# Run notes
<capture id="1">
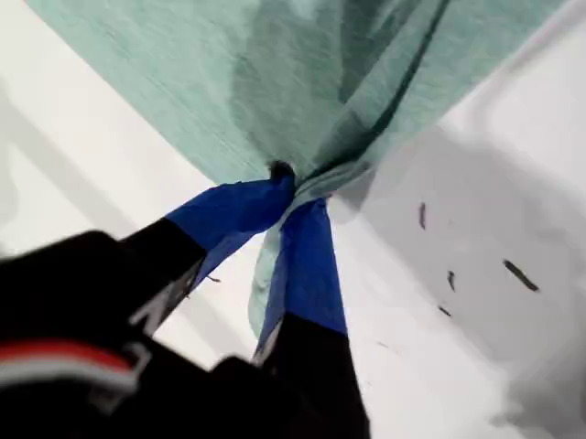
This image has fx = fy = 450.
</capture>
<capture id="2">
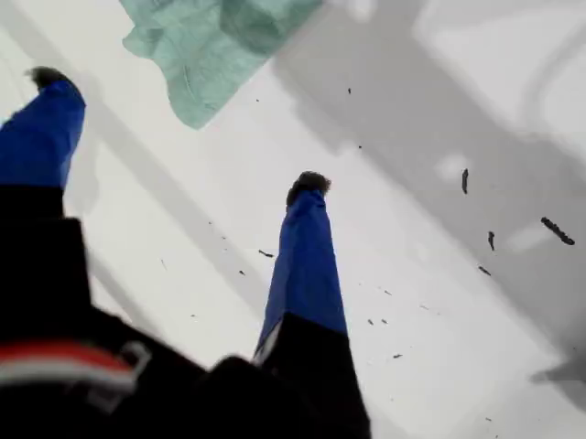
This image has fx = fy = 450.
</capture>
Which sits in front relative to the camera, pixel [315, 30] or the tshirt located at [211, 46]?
pixel [315, 30]
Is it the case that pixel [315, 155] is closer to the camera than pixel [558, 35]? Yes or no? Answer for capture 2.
no
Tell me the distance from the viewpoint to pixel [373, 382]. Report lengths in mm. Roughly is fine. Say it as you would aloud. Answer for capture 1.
two hundred forty-six millimetres
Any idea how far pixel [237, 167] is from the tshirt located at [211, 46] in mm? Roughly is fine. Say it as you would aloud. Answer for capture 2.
sixty-six millimetres
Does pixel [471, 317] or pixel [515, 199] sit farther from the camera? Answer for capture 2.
pixel [471, 317]
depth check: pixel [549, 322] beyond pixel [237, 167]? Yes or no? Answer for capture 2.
no
